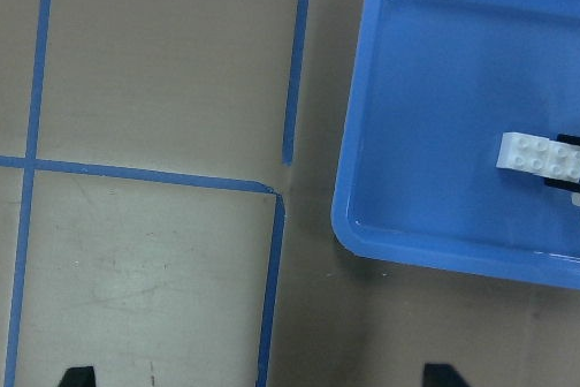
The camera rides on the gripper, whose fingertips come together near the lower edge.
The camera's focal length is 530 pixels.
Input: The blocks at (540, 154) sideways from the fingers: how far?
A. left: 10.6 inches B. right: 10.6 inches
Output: B. right: 10.6 inches
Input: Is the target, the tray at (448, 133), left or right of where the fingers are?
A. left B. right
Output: B. right
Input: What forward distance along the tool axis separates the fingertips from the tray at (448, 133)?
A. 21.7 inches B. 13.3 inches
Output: B. 13.3 inches
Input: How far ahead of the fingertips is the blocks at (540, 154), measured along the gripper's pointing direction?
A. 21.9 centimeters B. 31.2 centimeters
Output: B. 31.2 centimeters
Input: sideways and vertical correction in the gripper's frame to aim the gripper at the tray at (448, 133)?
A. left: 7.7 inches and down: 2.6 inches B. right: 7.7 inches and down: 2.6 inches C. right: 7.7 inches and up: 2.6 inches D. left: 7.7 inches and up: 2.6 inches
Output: C. right: 7.7 inches and up: 2.6 inches
